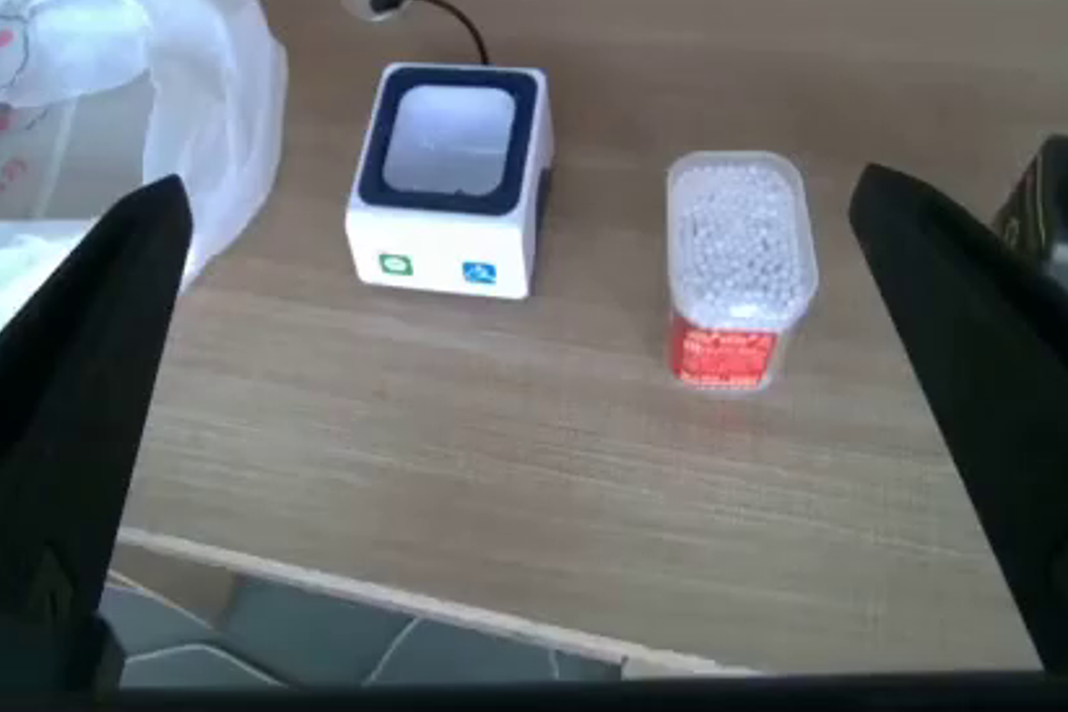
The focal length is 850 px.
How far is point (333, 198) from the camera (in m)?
0.524
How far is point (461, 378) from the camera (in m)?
0.444
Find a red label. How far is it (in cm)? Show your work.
Location: (723, 357)
Edge pixels: (673, 347), (768, 365)
Apparent size = √((768 - 673)² + (365 - 347)²) = 97 px
Real size ≈ 4.5 cm
Depth = focal length × real size / apparent size = 850 × 4.5 / 97 = 39.4 cm
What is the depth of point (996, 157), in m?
0.480
